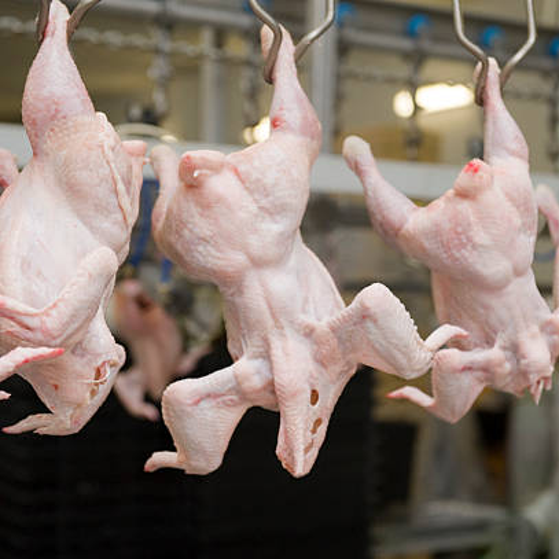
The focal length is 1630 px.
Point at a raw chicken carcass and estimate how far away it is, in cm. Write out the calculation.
Position in the image: (269, 291)
Edge pixels: (265, 28), (294, 473)
Span in pixels = sqrt((294 - 265)^2 + (473 - 28)^2) = 446 px
Actual span: about 42.0 cm
Distance from the camera = focal length * actual span / span in pixels = 1630 * 42.0 / 446 = 153.5 cm
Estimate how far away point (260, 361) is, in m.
1.559
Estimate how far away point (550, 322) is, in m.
1.657
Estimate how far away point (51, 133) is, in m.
1.448
